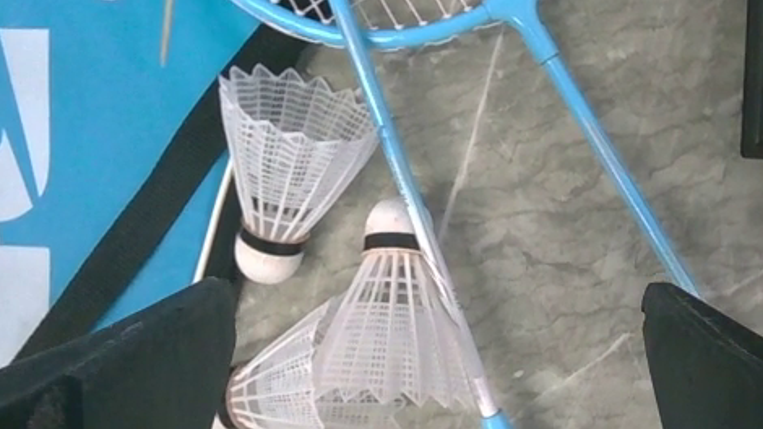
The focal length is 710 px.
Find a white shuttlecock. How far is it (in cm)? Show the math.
Pixel: (297, 163)
Opposite edges: (234, 178), (364, 165)
Size in pixels = √((364 - 234)² + (178 - 165)²) = 131 px
Actual size ≈ 4.6 cm
Depth = focal length · actual size / size in pixels = 710 · 4.6 / 131 = 24.9 cm
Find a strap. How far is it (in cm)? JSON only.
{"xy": [273, 49], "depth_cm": 27.4}
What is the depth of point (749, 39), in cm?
25.5
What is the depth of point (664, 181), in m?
0.279
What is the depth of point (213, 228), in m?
0.281
